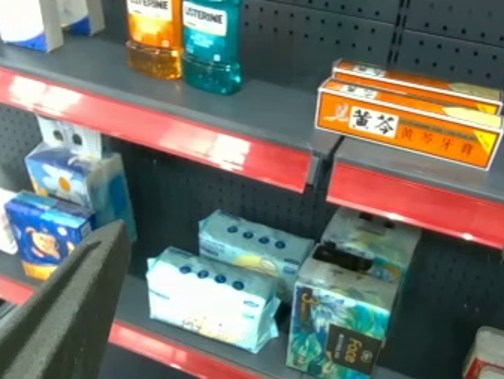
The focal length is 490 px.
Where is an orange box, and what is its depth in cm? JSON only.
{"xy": [449, 132], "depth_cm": 48.6}
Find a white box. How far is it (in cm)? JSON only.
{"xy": [20, 30], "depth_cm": 61.2}
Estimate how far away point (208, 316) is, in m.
0.757
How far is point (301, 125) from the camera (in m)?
0.529
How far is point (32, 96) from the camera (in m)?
0.568
